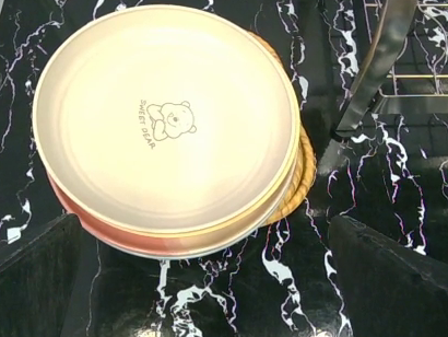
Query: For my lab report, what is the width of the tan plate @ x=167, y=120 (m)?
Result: about 0.197 metres
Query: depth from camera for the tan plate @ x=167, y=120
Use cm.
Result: about 34.1 centimetres
